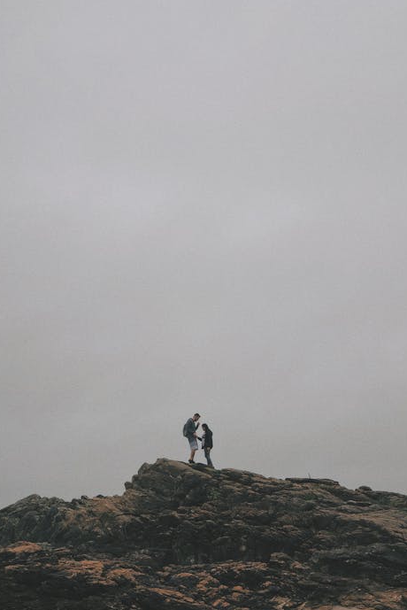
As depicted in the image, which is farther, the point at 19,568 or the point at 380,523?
the point at 380,523

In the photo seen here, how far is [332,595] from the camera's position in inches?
679

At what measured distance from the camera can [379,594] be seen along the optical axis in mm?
17065

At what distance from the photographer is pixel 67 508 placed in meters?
23.6

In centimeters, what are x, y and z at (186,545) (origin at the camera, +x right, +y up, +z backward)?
(-74, -1031, -2129)

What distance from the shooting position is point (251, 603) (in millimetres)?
17270

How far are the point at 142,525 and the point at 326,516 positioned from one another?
26.5 ft

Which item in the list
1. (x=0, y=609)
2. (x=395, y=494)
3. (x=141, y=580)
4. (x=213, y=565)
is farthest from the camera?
(x=395, y=494)

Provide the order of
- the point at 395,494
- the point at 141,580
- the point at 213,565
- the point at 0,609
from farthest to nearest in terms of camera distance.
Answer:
the point at 395,494, the point at 213,565, the point at 141,580, the point at 0,609

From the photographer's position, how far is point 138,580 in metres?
15.8

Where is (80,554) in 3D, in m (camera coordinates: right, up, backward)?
(-4.50, -9.19, -18.28)

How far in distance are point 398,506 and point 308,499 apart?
4741 mm

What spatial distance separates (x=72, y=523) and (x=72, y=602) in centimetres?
880

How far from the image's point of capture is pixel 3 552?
16364 millimetres

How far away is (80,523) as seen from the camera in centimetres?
2227

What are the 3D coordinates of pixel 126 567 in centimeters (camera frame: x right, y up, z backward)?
(-264, -908, -1715)

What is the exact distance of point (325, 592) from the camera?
682 inches

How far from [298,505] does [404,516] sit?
460 centimetres

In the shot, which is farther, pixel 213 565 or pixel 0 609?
pixel 213 565

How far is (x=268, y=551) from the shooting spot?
66.9 ft

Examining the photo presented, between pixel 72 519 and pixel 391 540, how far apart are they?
13567 mm

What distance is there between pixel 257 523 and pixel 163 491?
5.15 meters

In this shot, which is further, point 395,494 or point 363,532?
point 395,494
